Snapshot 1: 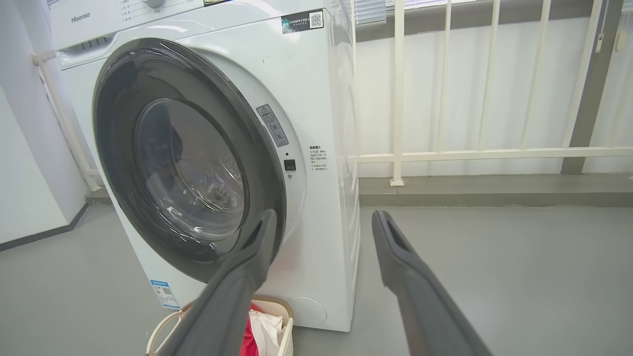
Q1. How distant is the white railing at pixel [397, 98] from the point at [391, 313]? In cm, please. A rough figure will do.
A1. 96 cm

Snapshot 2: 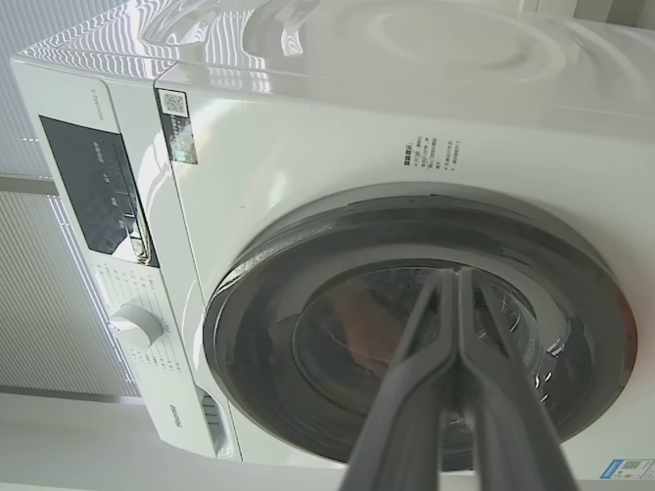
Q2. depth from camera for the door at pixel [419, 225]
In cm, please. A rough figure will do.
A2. 39 cm

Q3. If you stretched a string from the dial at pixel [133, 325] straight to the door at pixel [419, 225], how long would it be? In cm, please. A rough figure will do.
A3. 35 cm

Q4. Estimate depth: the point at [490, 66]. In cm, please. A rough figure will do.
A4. 50 cm

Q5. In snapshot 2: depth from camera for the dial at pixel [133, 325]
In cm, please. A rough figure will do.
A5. 58 cm

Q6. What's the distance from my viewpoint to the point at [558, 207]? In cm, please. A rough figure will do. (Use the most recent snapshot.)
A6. 40 cm

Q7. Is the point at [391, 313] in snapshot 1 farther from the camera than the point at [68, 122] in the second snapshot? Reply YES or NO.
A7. YES

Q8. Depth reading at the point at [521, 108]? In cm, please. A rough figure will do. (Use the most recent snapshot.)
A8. 40 cm

